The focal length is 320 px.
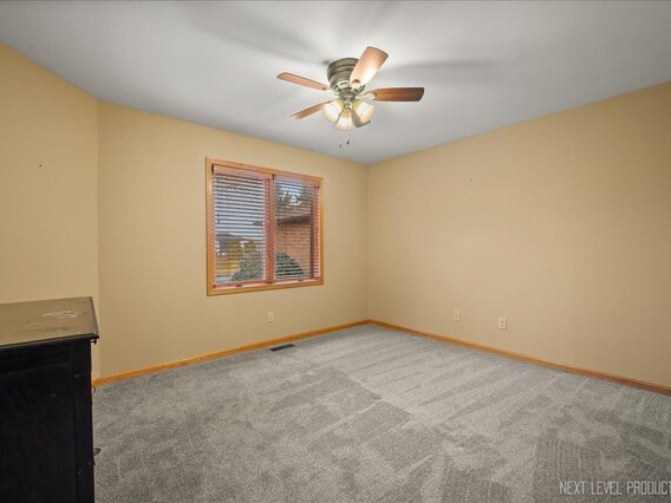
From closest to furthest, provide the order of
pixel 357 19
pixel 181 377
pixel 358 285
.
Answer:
1. pixel 357 19
2. pixel 181 377
3. pixel 358 285

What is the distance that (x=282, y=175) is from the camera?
4.10 metres

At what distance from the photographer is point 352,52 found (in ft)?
7.06

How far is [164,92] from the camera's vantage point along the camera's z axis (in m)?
2.63

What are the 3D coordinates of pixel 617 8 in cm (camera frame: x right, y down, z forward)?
(156, -135, 185)

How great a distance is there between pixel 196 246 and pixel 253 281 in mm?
828

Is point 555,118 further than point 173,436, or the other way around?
point 555,118

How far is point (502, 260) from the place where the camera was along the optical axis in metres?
3.69

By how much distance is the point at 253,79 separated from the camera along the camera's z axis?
2.47 meters

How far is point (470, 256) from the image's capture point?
156 inches

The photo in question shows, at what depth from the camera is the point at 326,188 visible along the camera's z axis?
458 cm

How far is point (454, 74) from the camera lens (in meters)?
2.51

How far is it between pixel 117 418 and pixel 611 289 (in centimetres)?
419

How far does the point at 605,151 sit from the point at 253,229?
3.62 meters

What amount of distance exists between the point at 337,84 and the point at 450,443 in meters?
2.51

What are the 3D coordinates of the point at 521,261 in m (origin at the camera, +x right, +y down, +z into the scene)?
(2.00, 0.11, 3.54)

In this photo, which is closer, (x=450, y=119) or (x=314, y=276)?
(x=450, y=119)

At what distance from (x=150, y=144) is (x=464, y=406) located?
11.9 ft

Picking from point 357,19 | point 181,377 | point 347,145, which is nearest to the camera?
point 357,19

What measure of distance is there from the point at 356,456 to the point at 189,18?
272 cm

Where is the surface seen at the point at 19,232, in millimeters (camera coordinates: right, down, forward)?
(-2258, -139, 2150)

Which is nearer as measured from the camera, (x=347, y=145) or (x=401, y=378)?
(x=401, y=378)

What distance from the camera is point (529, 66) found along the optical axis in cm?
242
